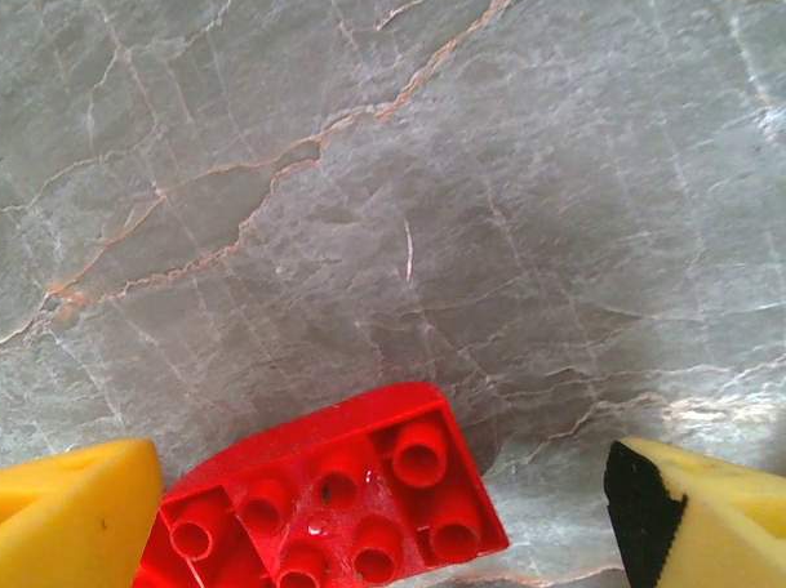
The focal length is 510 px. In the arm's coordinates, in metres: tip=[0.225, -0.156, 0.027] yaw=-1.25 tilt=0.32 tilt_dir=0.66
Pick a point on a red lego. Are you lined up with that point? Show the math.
Red lego: pixel (336, 503)
Going straight down, the gripper lands at: (373, 467)
Gap right in the image ≈ -0.007 m
Gap up in the image ≈ -0.007 m
Image right, in the arm's axes = (cos(yaw), sin(yaw)) = (cos(-1.25), sin(-1.25)) = (0.315, -0.949)
Image up, in the arm's axes = (-sin(yaw), cos(yaw)) = (0.949, 0.315)
Move = gap right * image right + gap up * image up = -0.007 * (0.315, -0.949) + (-0.007) * (0.949, 0.315) = (-0.009, 0.004) m
Goal = tip + move = (0.225, -0.156) + (-0.009, 0.004) = (0.216, -0.152) m
Distance to move = sqrt((-0.009)^2 + 0.004^2) = 0.010 m
Lined up (within 0.02 m)? 0.010 < 0.02, so yes
